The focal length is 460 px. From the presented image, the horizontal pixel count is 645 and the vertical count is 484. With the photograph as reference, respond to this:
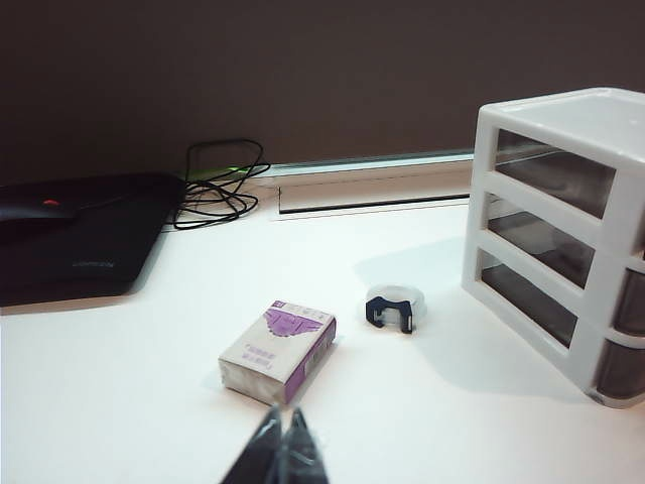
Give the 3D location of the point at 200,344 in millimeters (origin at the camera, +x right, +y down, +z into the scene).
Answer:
(-104, 80, 364)

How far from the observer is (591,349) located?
0.287m

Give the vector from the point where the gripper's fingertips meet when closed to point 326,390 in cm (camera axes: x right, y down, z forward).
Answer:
(0.6, 6.3, 21.9)

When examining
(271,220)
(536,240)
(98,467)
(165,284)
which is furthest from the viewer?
(271,220)

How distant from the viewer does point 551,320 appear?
1.064ft

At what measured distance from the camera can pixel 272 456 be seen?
3.33 inches

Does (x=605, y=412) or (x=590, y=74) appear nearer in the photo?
(x=605, y=412)

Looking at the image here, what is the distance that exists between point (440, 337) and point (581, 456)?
0.396ft

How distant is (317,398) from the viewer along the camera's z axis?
1.013ft

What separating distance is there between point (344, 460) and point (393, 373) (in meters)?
0.076

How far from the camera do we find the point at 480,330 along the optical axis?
1.186ft

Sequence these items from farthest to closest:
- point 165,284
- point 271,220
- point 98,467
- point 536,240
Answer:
point 271,220 → point 165,284 → point 536,240 → point 98,467

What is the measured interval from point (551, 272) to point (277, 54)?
1.435 feet

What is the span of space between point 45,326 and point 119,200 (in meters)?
0.217

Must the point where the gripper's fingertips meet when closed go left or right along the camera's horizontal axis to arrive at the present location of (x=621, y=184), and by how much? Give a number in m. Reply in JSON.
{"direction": "right", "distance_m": 0.164}

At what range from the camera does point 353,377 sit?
0.323 m

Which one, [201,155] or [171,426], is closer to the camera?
[171,426]

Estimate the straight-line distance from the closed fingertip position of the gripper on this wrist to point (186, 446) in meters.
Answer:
0.220

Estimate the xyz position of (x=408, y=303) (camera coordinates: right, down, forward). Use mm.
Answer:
(62, 48, 366)

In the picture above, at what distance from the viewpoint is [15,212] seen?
0.491 m

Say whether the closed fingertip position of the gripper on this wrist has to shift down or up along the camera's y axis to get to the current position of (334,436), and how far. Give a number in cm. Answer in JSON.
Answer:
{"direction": "down", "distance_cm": 8.1}

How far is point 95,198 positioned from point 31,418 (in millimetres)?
338

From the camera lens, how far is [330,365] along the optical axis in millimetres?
336

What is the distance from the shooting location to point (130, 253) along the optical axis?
18.05 inches

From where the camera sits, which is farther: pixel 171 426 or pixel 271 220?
pixel 271 220

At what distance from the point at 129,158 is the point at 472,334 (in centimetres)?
51.7

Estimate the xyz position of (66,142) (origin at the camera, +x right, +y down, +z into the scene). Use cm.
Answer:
(-35.7, -13.5, 61.9)
